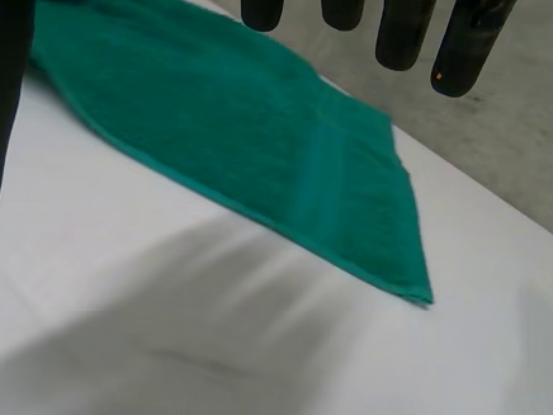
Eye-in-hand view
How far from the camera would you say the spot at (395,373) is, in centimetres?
Around 24.2 cm.

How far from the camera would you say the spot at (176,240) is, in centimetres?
Around 24.3 cm.

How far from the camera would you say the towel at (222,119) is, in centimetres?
Around 36.8 cm.

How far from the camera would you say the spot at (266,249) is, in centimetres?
Around 27.4 cm.

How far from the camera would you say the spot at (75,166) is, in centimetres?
Around 24.9 cm.

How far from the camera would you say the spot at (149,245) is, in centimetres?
Around 23.0 cm.

